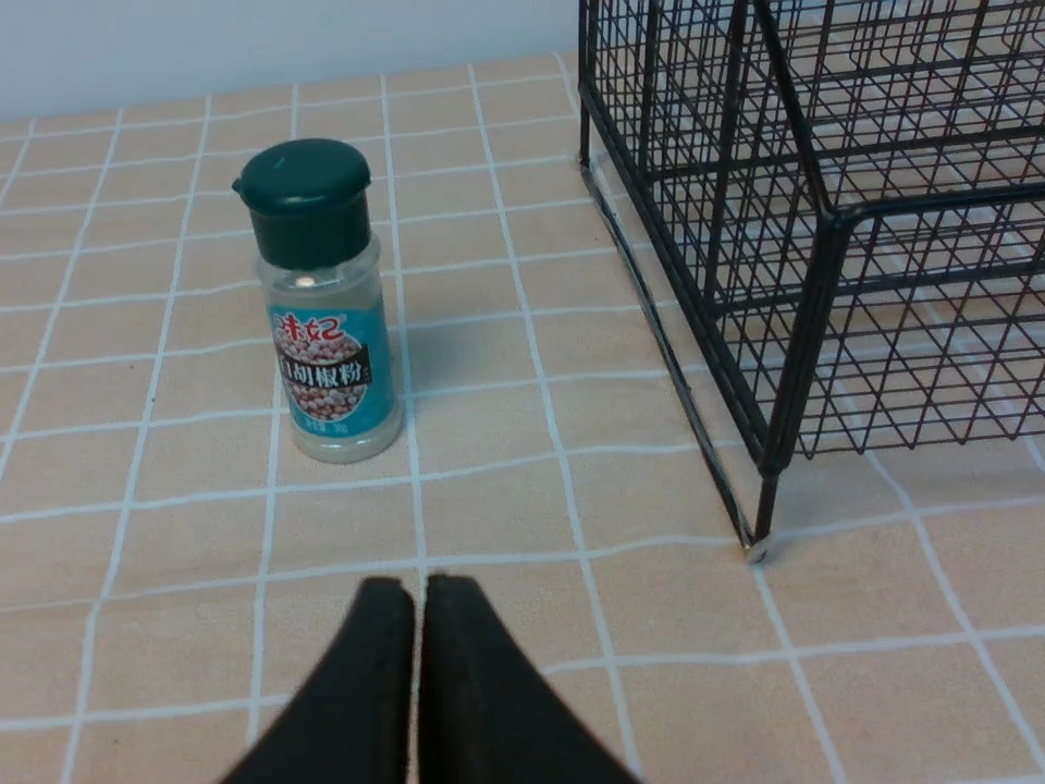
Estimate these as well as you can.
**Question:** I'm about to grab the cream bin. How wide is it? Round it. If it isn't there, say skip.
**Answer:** skip

